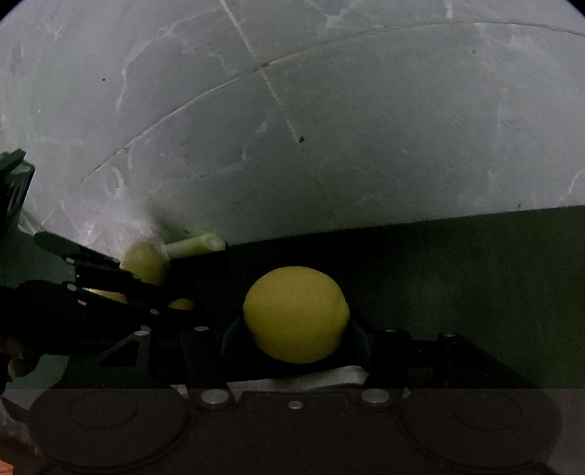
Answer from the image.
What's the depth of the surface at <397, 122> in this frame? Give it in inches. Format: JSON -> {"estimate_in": 4.1}
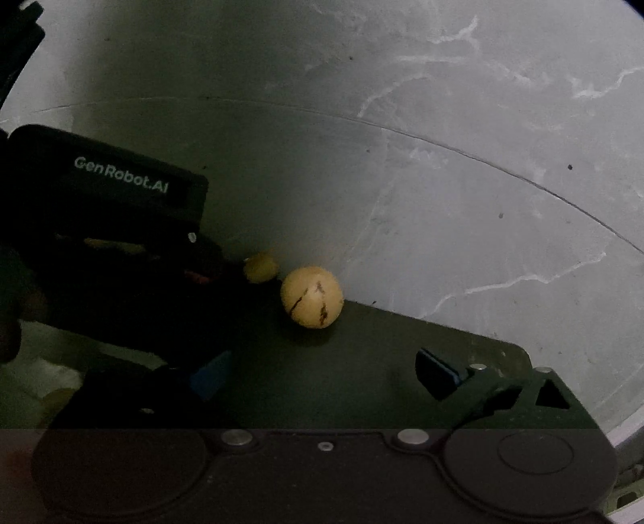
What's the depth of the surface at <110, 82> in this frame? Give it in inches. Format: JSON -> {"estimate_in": 6.8}
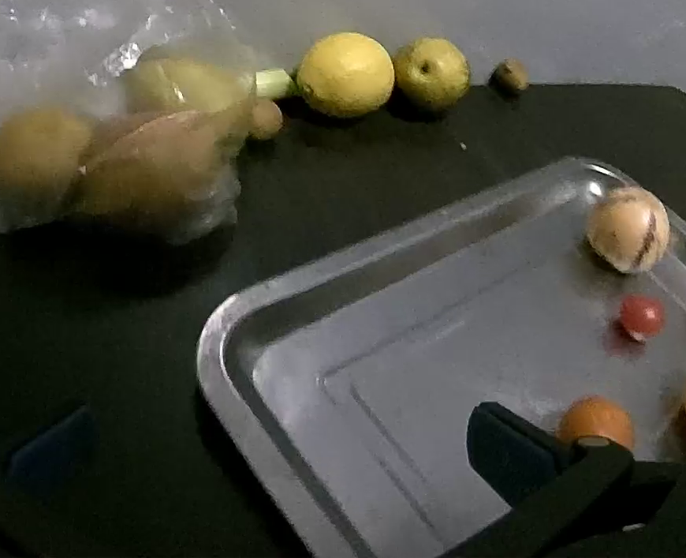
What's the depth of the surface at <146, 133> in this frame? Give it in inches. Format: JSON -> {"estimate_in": 9.7}
